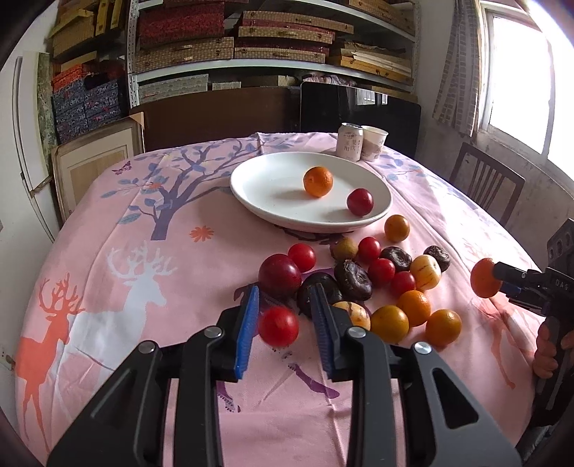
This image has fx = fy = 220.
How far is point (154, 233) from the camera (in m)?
0.265
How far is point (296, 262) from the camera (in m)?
0.221
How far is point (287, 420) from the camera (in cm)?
11.8
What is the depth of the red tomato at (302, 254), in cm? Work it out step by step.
Real size ≈ 3.0 cm
Edges: (294, 244), (312, 267)
Size in pixels = √((312 − 294)² + (267 − 244)²) = 29 px
Depth = focal length × real size ÷ size in pixels = 220 × 3.0 ÷ 29 = 22.8 cm
